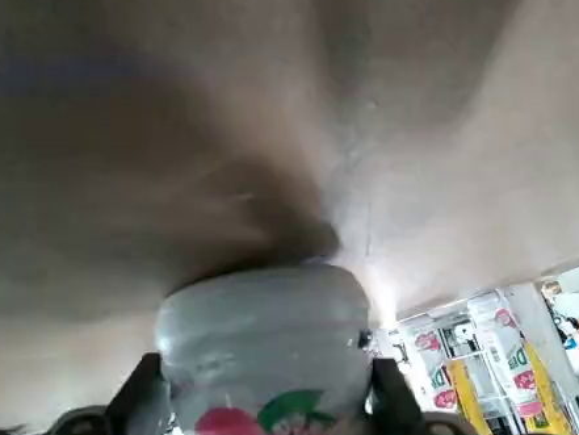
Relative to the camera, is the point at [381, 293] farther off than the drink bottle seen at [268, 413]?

yes

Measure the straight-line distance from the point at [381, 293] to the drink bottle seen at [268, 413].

approximately 22.0 cm

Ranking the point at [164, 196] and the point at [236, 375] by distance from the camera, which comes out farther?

the point at [236, 375]

